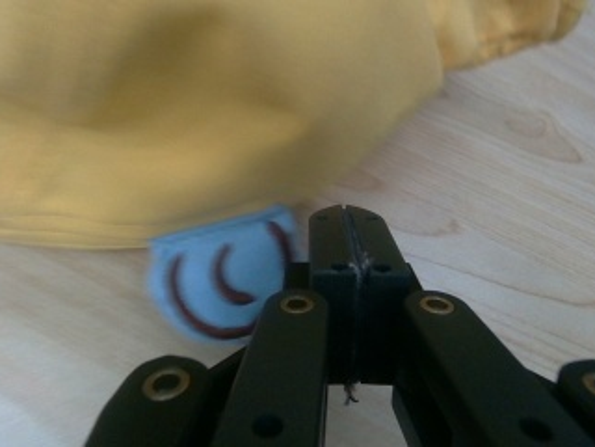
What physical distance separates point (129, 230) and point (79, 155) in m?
0.03

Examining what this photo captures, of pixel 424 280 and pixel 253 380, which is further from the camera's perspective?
pixel 424 280

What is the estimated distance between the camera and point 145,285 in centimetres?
12.4

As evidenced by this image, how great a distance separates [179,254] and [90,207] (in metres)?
0.03

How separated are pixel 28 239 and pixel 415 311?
11.2 cm

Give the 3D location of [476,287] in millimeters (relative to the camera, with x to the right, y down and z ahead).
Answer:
(65, 23, 145)

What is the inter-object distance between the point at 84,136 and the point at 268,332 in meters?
0.09

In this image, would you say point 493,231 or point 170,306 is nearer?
point 170,306

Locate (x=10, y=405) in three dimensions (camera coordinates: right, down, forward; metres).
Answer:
(-0.076, 0.048, 0.107)

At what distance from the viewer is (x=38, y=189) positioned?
114mm

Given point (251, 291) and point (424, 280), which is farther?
point (424, 280)

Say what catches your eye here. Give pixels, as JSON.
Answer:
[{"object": "yellow hat", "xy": [188, 120]}]

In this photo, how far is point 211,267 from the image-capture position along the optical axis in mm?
103

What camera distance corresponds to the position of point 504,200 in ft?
0.53

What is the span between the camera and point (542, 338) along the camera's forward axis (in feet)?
0.47

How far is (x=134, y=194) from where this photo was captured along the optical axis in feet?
0.37

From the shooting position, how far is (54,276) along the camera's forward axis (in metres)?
0.12

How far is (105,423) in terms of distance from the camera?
5.1 centimetres
